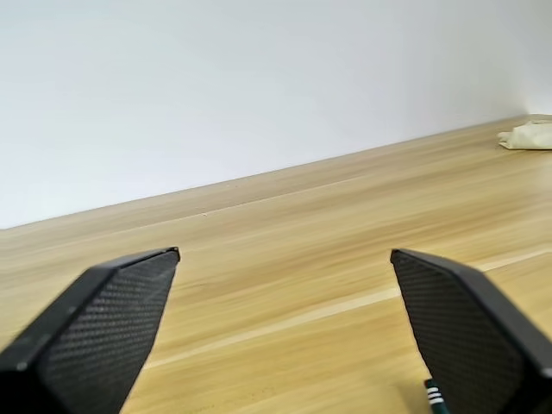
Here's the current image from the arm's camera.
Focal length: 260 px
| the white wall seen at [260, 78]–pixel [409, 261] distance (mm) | 589 |
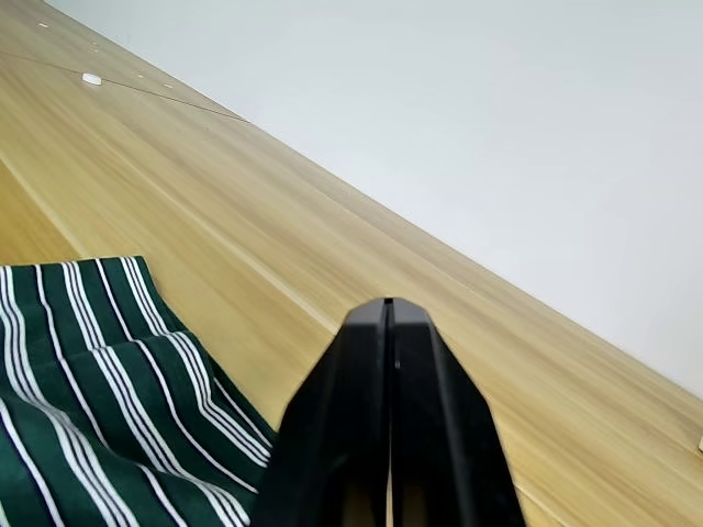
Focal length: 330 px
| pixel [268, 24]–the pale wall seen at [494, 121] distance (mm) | 470 |
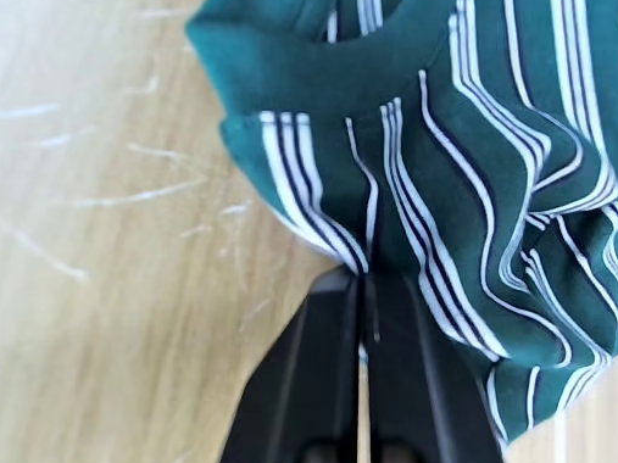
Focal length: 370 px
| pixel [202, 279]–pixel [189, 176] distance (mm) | 25 |
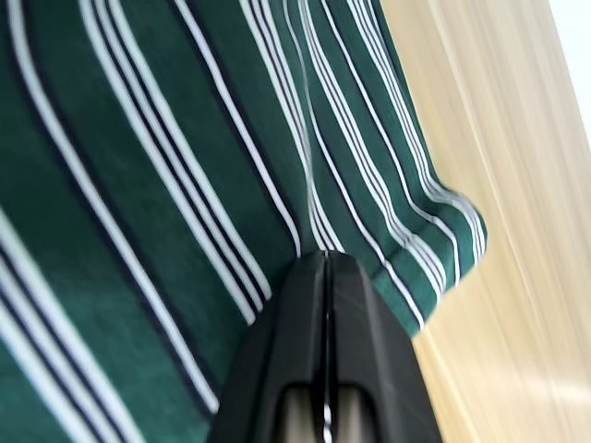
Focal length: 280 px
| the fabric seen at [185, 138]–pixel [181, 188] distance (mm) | 15 |
